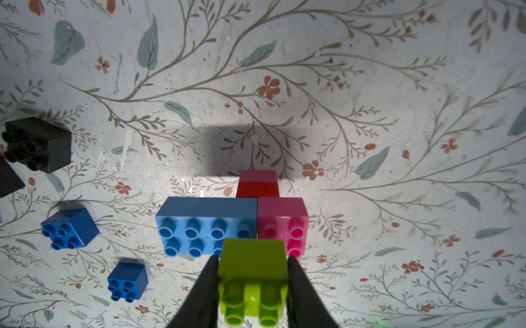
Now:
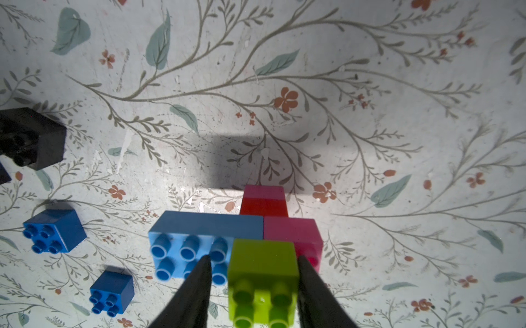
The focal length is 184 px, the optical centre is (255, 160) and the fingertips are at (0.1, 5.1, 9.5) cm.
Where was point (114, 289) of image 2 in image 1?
[129, 278]
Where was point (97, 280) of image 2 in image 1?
[112, 272]
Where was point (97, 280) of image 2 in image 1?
[113, 271]
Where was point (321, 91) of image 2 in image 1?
[301, 76]
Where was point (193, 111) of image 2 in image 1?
[185, 106]
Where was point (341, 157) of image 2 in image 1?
[325, 136]
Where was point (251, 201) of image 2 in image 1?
[246, 185]
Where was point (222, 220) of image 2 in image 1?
[220, 204]
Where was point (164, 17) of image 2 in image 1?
[151, 21]
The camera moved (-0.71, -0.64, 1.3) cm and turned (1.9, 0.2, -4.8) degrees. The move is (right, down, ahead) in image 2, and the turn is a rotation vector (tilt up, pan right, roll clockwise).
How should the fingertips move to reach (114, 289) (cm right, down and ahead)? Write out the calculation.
Match in image 1: (129, 278)
Lens distortion: small, but non-square pixels can throw off triangulation
Estimated depth ~ 18.9 cm
Right of the camera ~ -14.5 cm
Down from the camera ~ 12.4 cm
Offset = (right, down, depth) - fingertips = (-14.5, 12.4, 18.9) - (0.1, 5.1, 9.5) = (-14.6, 7.3, 9.4) cm
Between the fingers? no
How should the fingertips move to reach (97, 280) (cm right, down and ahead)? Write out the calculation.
Match in image 1: (113, 271)
Lens distortion: small
Corrected for the turn = (113, 271) rotated by (-1.9, -0.2, 4.8) degrees = (100, 267)
Disparity in y = 267 - 280 = -13 px
Pixels from centre = 267 - 160 = 107 px
Depth = (focal length * move down - pixels from centre * move ahead) / disparity = (184 * (-0.64) - 107 * 1.3) / (-13) = (-117.76 - 139.1) / (-13) = -256.86 / (-13) = 19.8 cm
Right of the camera ~ -17.0 cm
Down from the camera ~ 12.1 cm
Offset = (right, down, depth) - fingertips = (-17.0, 12.1, 19.8) - (0.1, 5.1, 9.5) = (-17.1, 7.0, 10.3) cm
Between the fingers? no
